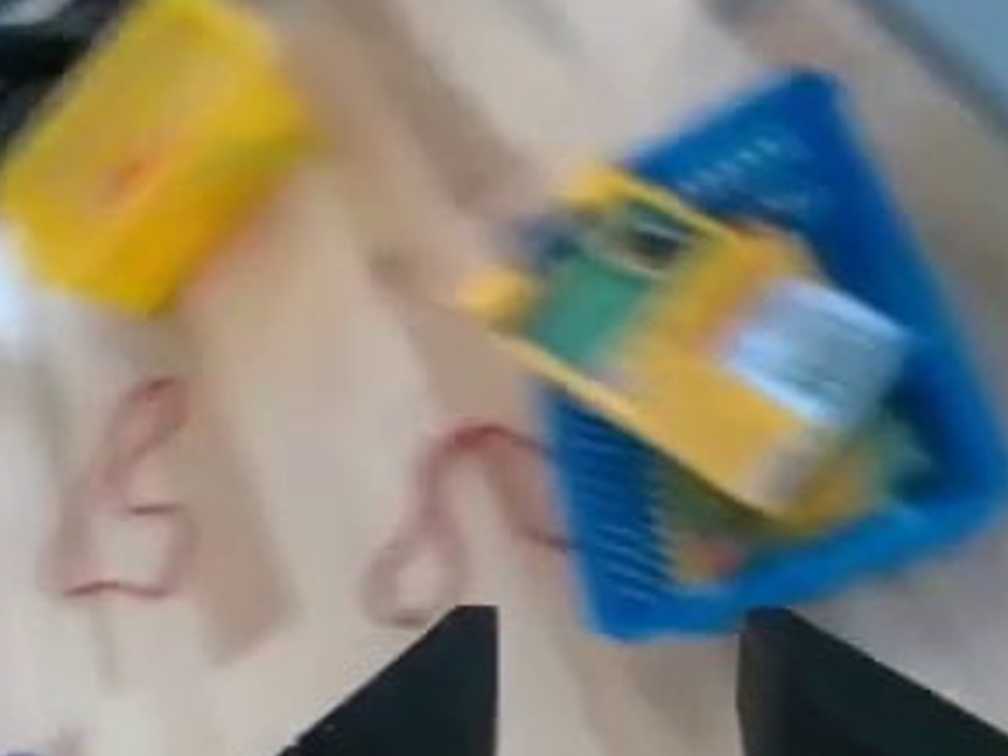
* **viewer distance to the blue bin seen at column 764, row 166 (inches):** 14.2
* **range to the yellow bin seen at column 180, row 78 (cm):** 58.5
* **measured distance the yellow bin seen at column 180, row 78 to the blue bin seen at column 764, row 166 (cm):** 35.3
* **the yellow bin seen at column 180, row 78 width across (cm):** 15.4
